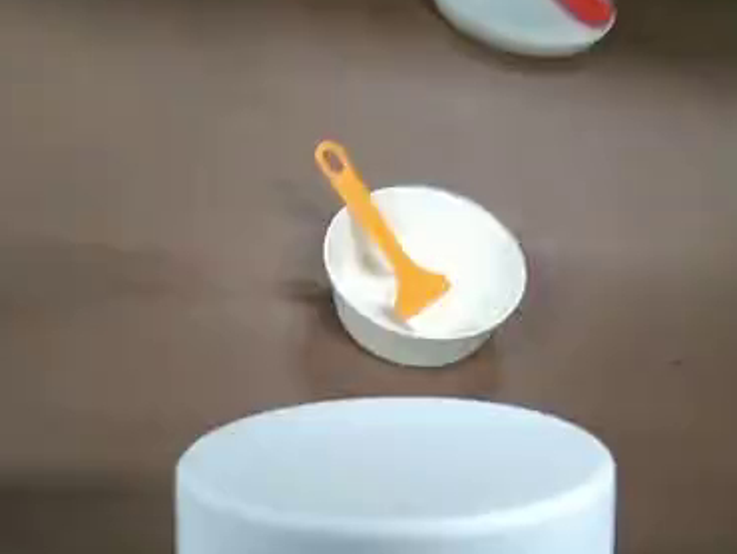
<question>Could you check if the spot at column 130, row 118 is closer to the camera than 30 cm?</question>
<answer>no</answer>
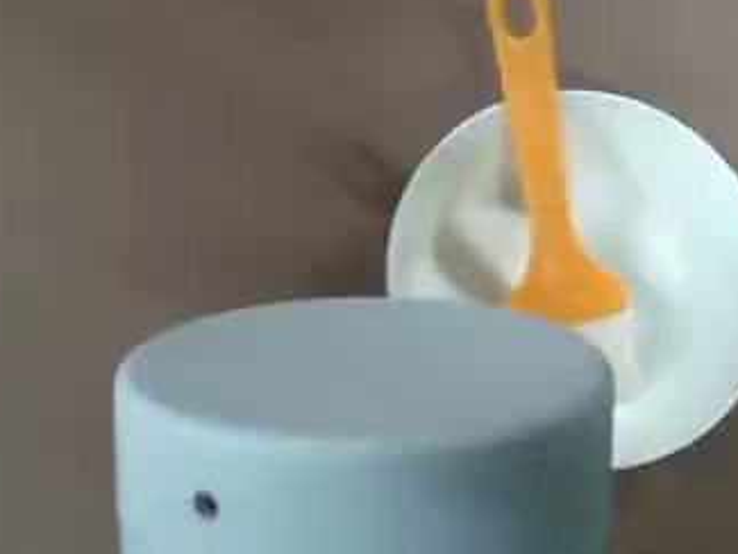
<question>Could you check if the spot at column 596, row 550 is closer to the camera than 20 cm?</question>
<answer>yes</answer>
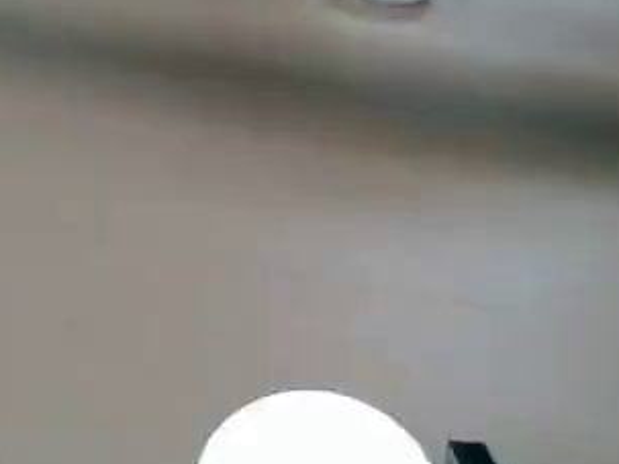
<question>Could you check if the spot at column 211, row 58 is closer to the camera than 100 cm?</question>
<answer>yes</answer>
